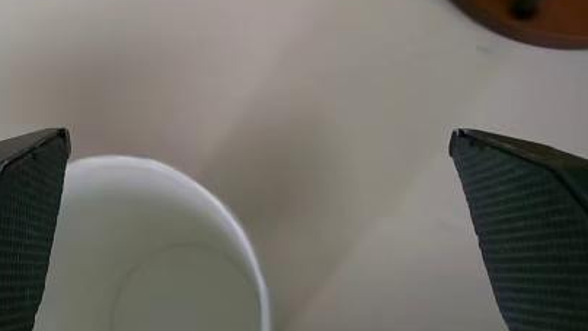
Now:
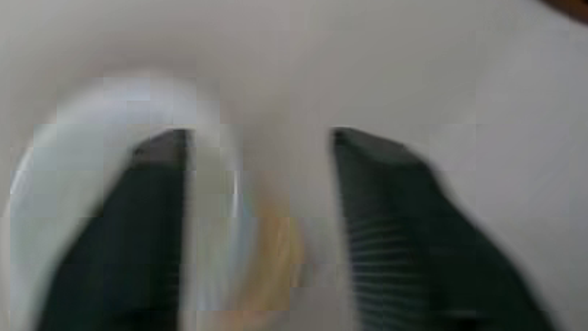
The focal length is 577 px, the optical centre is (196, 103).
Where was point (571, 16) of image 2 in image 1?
[500, 31]
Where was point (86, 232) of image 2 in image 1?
on the gripper
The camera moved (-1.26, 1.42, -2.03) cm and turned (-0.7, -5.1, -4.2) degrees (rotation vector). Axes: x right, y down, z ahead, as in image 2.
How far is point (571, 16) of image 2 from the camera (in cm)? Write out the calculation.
In image 1: (500, 31)
Lens distortion: too large to triangulate
Estimated depth: about 22.8 cm
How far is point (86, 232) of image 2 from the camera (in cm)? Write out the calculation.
In image 1: it moves with the camera, so can't triangulate
Estimated depth: about 7.1 cm
